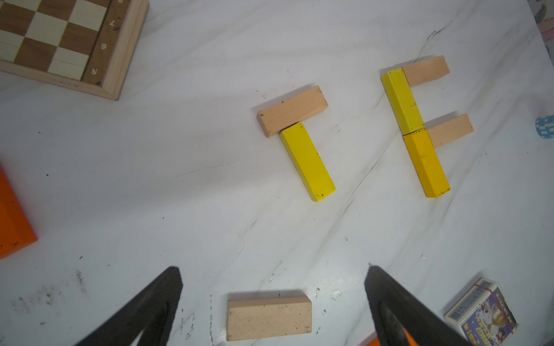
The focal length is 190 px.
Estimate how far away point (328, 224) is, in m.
0.241
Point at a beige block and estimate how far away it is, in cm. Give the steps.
Position in the image: (258, 319)
Endpoints: (227, 321), (311, 315)
Apparent size = √((311 - 227)² + (321 - 315)²) = 84 px
Real size ≈ 8.8 cm
Depth = focal length × real size / apparent size = 190 × 8.8 / 84 = 19.9 cm
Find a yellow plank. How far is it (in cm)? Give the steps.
Position in the image: (395, 82)
Endpoints: (390, 71), (414, 131)
Apparent size = √((414 - 390)² + (131 - 71)²) = 65 px
Real size ≈ 8.7 cm
Depth = focal length × real size / apparent size = 190 × 8.7 / 65 = 25.4 cm
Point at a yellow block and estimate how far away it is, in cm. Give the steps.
Position in the image: (303, 153)
Endpoints: (289, 127), (325, 196)
Apparent size = √((325 - 289)² + (196 - 127)²) = 78 px
Real size ≈ 8.8 cm
Depth = focal length × real size / apparent size = 190 × 8.8 / 78 = 21.4 cm
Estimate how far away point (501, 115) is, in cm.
33.7
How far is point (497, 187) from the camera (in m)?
0.312
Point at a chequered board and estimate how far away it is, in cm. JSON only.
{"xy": [49, 30], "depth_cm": 17.8}
